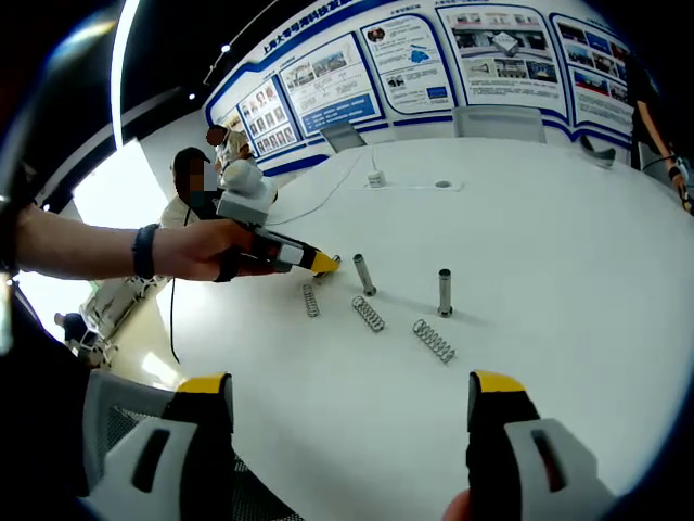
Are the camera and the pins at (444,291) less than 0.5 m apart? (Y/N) Y
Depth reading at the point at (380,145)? 1.01 m
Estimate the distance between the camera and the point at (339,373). 0.21 m
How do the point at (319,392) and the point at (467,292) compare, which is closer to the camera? the point at (319,392)
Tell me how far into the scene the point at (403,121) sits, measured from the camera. 1.85 m
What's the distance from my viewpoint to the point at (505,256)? 0.25 m
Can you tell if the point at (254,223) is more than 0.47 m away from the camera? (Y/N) N
